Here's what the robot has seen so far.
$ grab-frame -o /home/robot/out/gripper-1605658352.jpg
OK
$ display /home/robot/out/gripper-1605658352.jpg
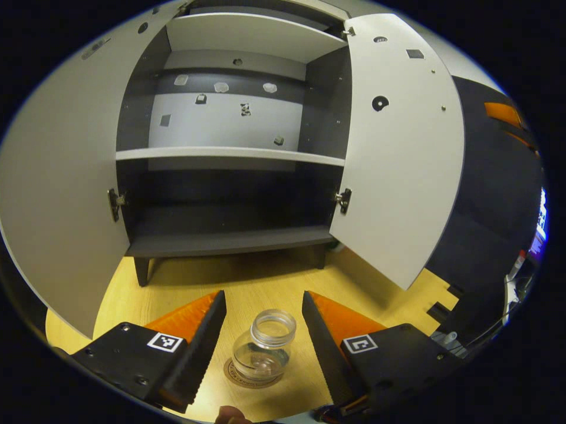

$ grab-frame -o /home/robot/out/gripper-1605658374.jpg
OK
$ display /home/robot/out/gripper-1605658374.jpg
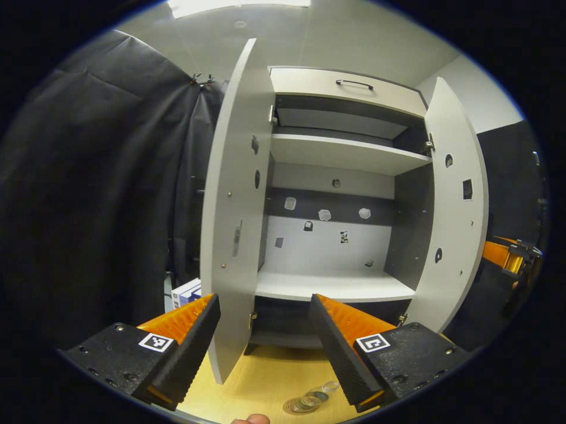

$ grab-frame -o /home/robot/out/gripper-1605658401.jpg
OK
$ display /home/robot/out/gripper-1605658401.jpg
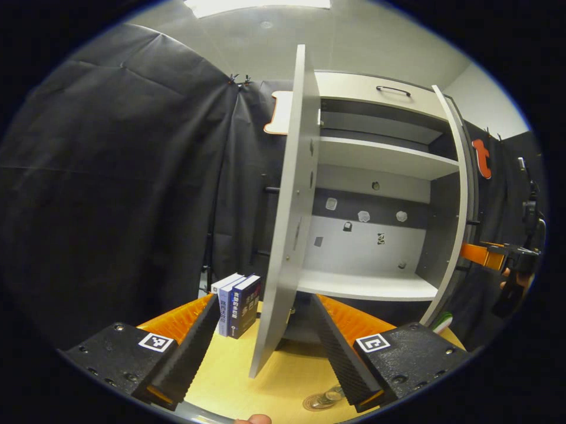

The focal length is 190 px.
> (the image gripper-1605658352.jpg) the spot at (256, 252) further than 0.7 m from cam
no
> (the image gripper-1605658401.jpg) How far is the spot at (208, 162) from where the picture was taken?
~0.718 m
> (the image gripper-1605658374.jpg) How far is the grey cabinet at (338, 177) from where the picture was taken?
~0.677 m
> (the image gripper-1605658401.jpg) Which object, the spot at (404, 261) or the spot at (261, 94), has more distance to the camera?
the spot at (261, 94)
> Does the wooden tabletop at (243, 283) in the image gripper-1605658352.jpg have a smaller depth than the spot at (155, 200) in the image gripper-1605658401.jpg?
yes
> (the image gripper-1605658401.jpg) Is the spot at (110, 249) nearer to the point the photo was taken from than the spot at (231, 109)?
yes
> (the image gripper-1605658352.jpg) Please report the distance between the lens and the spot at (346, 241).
~0.385 m
